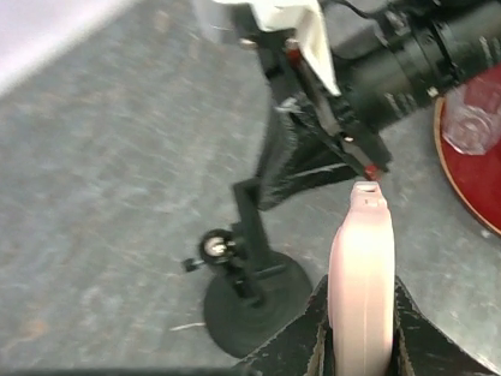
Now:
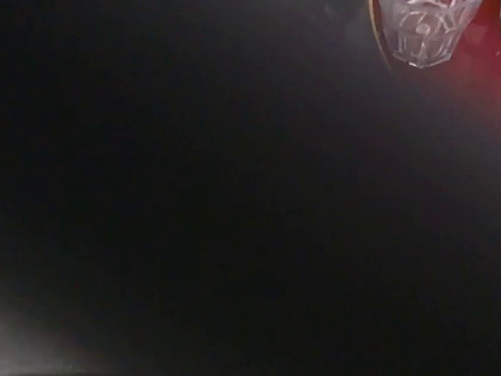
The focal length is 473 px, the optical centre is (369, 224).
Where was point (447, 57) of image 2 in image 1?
[482, 151]
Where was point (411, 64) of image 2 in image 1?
[455, 147]
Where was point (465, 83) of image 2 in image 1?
[486, 173]
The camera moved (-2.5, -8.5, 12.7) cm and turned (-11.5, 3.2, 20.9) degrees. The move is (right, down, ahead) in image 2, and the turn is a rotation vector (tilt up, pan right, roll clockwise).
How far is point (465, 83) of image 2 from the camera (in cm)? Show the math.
In image 1: (486, 173)
Lens distortion: small
With the camera's turn undone = (486, 173) rotated by (11.5, -3.2, -20.9) degrees = (420, 41)
Shift in x = 420 - 465 = -45 px
Pixels from centre = 420 - 369 = 51 px
Depth = (focal length × move right - pixels from centre × move ahead) / shift = (473 × (-2.5) - 51 × 12.7) / (-45) = (-1182.5 - 647.7) / (-45) = -1830.2 / (-45) = 40.7 cm
